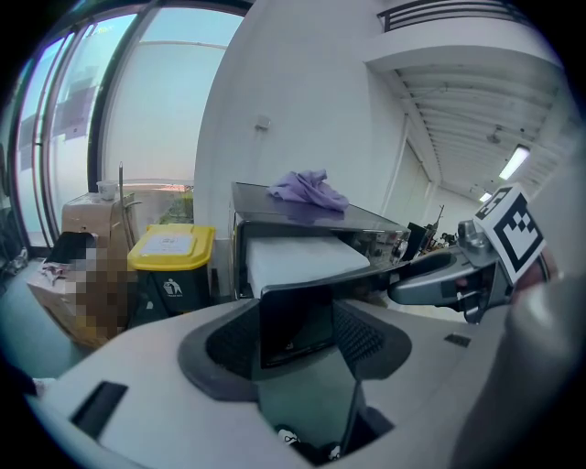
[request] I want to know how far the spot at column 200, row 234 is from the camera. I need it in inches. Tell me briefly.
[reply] The depth of the spot at column 200, row 234 is 24.2 inches.
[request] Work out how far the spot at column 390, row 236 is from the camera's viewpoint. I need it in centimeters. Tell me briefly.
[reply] From the viewpoint of this photo, the spot at column 390, row 236 is 32.1 centimeters away.
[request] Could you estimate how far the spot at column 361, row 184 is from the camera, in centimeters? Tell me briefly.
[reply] The spot at column 361, row 184 sits 143.0 centimeters from the camera.
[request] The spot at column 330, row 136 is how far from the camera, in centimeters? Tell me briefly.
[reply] From the lens, the spot at column 330, row 136 is about 99.5 centimeters away.
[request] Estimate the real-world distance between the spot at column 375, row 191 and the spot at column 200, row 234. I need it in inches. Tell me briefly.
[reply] The spot at column 375, row 191 and the spot at column 200, row 234 are 76.7 inches apart.
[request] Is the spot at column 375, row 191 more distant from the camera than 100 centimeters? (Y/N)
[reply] Y
